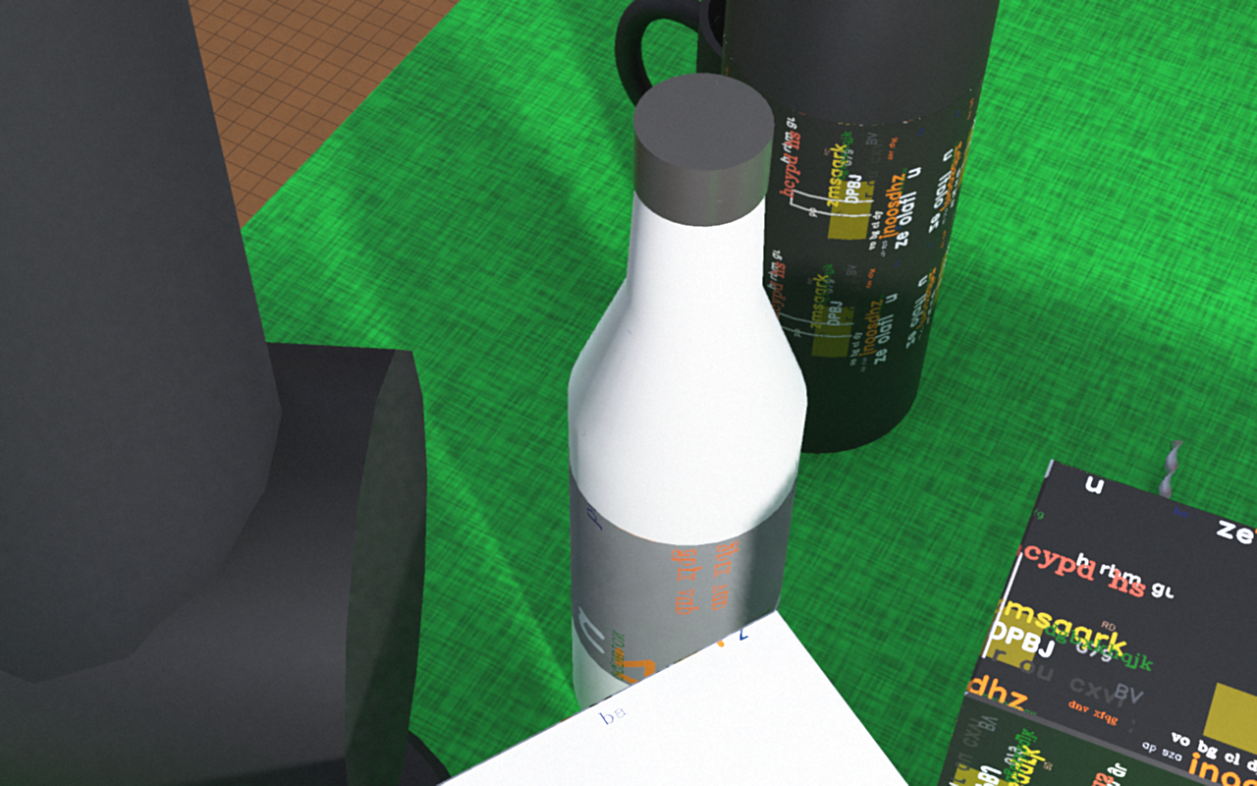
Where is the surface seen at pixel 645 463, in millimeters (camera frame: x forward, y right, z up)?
(457, 4, -17)

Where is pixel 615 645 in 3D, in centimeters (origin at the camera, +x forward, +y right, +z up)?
(52.5, -0.4, -6.9)

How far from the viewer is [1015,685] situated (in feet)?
1.193

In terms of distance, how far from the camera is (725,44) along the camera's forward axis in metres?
0.544

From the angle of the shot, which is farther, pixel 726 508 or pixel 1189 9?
pixel 1189 9

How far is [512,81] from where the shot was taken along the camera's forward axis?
753 millimetres

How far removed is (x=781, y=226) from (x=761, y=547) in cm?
11.4

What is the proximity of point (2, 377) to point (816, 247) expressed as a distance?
0.329 metres

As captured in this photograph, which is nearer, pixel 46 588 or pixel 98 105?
pixel 98 105

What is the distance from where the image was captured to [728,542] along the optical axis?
480 millimetres

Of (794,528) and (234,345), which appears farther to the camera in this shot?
(794,528)

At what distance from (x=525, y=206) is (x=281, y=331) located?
10.4cm

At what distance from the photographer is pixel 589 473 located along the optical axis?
18.67 inches

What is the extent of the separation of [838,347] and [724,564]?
0.130m

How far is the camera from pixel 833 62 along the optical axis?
1.663ft

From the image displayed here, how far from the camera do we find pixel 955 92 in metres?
0.525

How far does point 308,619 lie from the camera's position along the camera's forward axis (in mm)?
333

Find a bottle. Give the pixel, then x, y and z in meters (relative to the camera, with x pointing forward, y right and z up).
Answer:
(683, 402), at (0.446, 0.013, -0.002)
